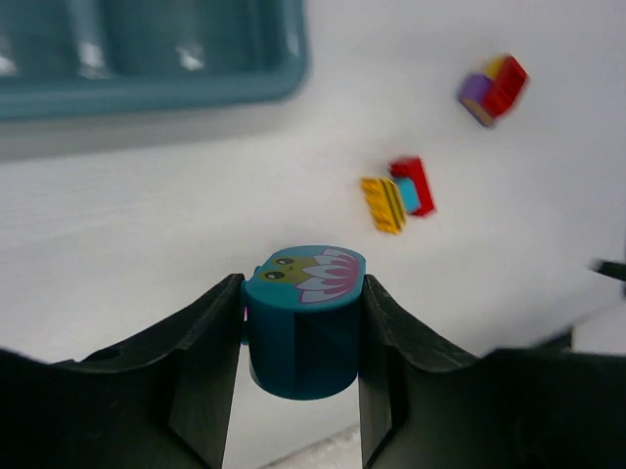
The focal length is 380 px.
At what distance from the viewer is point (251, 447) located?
1.346ft

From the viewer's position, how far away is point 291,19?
0.252 meters

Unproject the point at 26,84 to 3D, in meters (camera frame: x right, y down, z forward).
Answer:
(-0.151, -0.084, 0.203)

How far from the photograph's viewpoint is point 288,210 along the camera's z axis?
1.228 ft

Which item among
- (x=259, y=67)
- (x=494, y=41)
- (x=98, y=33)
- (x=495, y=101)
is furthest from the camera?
(x=494, y=41)

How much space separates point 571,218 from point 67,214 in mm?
637

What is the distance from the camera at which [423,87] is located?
411mm

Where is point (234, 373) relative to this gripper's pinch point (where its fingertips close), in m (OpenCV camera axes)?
(-0.020, 0.028, -0.020)

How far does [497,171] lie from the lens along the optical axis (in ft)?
1.576

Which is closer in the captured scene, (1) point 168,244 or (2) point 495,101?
(1) point 168,244

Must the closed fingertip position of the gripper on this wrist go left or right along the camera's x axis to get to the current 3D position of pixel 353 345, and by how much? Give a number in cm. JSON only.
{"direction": "right", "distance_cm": 1.9}

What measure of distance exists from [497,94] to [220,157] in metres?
0.300

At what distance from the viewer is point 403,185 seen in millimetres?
388

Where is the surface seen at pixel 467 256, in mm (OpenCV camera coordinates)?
(202, 20, 487)

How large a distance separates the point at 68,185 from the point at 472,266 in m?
0.454

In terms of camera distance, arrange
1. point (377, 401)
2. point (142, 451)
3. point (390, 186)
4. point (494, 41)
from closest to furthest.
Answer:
point (142, 451), point (377, 401), point (390, 186), point (494, 41)

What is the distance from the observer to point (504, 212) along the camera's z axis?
19.68 inches

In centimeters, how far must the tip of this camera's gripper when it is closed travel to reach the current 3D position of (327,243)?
25.2

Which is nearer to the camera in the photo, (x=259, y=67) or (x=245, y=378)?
(x=259, y=67)

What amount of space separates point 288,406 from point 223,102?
1.065 feet

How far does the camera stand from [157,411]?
0.066 meters

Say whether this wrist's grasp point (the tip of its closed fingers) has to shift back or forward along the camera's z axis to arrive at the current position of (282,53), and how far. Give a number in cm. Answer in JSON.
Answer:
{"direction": "forward", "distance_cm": 10.9}

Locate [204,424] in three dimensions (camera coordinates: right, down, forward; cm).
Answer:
(-2.6, 4.6, 9.5)

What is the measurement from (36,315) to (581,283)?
2.363 ft

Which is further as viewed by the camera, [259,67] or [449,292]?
[449,292]

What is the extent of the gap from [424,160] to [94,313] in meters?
0.363

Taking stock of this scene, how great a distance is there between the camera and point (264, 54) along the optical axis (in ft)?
0.918
